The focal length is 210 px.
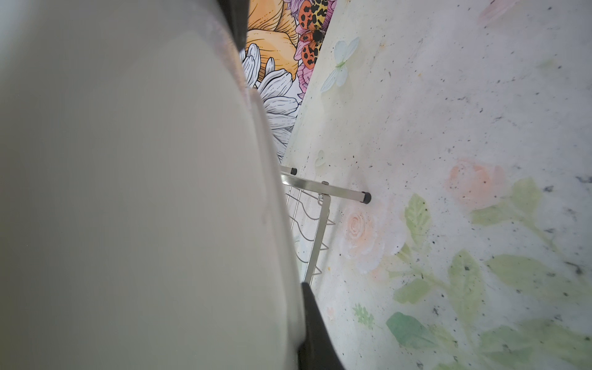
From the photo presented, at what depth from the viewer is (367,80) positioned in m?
0.355

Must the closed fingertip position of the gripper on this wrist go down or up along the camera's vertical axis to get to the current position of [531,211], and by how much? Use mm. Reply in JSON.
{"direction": "up", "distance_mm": 26}

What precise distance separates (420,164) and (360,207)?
0.327ft

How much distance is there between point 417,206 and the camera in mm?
245

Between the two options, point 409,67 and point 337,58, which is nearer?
point 409,67

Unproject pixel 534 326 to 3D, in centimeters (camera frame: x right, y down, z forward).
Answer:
(18.3, 10.3, 15.6)

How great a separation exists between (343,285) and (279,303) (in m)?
0.279

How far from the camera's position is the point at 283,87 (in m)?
0.551

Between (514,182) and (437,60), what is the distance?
0.521 feet

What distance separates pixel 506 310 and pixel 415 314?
0.078m

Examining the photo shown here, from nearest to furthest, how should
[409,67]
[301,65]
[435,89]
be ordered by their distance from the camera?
[435,89] → [409,67] → [301,65]

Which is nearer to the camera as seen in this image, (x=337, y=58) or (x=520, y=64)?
(x=520, y=64)

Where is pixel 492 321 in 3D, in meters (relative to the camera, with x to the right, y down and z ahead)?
(0.171, 0.111, 0.174)

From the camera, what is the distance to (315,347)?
0.061 meters

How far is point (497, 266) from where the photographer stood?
17.8 cm

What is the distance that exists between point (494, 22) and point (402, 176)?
169 millimetres

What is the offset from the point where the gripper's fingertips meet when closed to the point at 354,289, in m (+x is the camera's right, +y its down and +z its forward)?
(0.095, 0.098, 0.206)

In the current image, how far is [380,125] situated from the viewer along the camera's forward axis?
31.4 centimetres

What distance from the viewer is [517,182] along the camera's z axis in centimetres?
17.7

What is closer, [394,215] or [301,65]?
[394,215]

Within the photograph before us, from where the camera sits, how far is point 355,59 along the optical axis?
0.392 meters

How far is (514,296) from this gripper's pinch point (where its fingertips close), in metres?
0.199

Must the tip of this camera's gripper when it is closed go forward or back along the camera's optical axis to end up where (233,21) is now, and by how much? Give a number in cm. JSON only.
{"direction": "back", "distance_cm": 2.0}

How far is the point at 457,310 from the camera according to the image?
195mm

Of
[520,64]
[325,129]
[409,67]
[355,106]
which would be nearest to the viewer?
[520,64]

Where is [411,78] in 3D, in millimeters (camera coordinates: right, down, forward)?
(167, -128, 283)

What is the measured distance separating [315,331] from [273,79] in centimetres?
54.9
